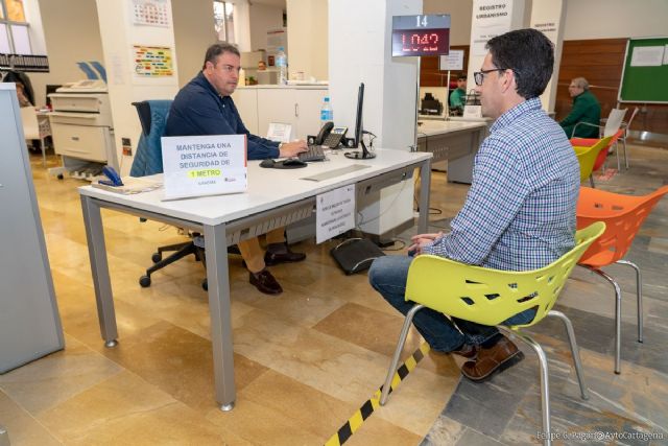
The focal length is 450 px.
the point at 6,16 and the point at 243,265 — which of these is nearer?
the point at 243,265

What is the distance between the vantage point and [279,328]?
2.15m

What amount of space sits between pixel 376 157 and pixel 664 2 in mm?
8861

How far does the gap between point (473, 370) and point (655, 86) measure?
9321 mm

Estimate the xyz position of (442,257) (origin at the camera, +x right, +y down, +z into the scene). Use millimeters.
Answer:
(321, 102, 1327)

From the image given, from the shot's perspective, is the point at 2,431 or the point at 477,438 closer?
the point at 2,431

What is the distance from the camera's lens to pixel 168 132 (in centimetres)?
239

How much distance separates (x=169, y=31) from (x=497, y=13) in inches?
139

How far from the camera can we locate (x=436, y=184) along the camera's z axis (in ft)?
17.3

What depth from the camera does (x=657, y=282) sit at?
268cm

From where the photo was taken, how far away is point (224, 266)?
145 cm

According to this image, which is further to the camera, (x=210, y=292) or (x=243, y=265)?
(x=243, y=265)

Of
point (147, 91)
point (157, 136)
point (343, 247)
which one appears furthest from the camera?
point (147, 91)

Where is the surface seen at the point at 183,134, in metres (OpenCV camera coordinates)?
(-0.78, -0.46, 2.32)

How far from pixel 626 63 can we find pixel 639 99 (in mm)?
755

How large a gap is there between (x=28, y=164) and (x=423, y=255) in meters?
1.54

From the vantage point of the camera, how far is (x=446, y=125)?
13.9ft

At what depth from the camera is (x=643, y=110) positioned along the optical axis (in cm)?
884

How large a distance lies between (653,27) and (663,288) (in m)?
8.13

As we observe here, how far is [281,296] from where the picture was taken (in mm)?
2482

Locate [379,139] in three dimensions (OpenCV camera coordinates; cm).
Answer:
(30, -56, 300)

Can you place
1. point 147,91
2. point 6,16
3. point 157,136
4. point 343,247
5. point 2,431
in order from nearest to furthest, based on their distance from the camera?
point 2,431 < point 157,136 < point 343,247 < point 147,91 < point 6,16

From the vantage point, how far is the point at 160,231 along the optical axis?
11.7 feet
